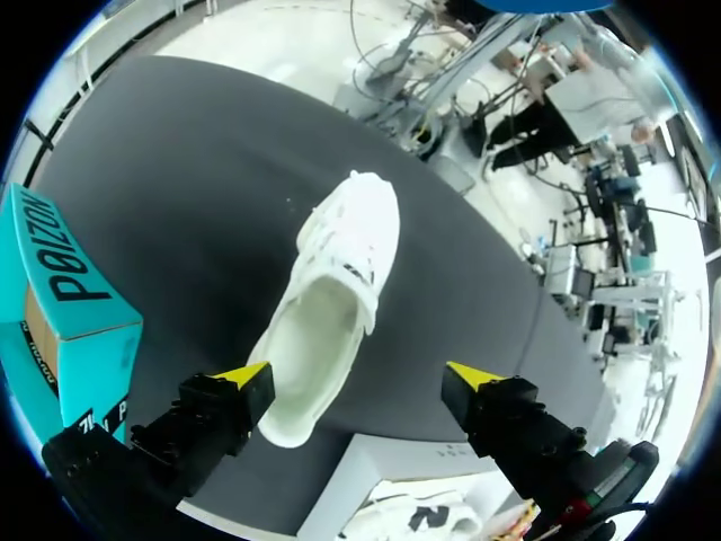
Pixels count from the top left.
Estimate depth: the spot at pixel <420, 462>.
approx. 0.239 m

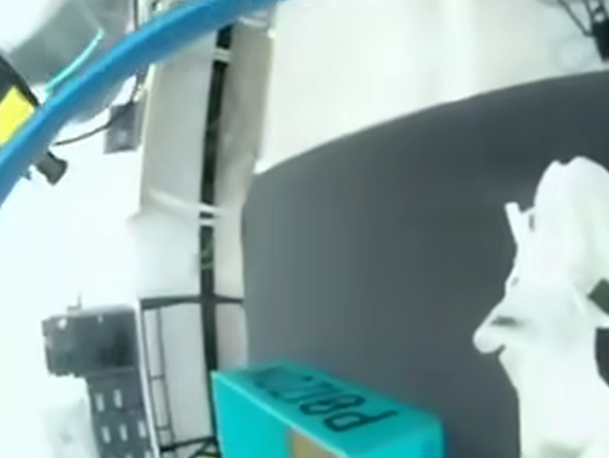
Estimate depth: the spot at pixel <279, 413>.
approx. 0.526 m

